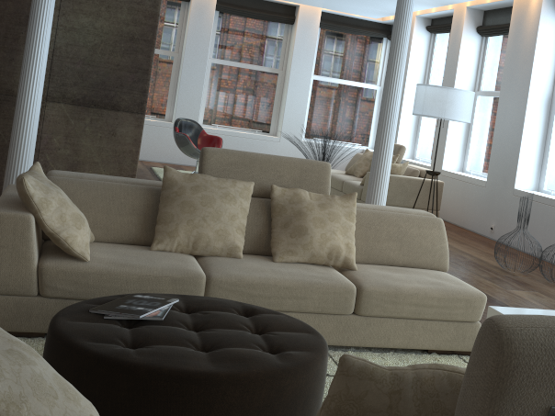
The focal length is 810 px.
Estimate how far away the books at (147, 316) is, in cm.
321.9
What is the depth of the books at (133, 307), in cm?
322.5
